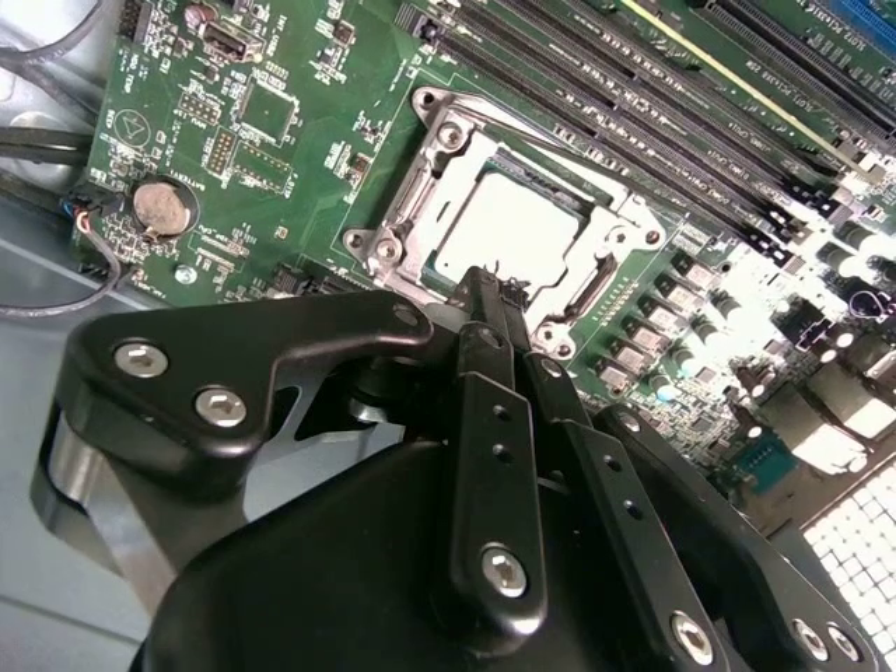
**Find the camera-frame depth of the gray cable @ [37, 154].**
0.204 metres

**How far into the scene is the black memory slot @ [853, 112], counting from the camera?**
0.176 metres

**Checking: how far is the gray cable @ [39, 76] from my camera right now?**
0.197 metres

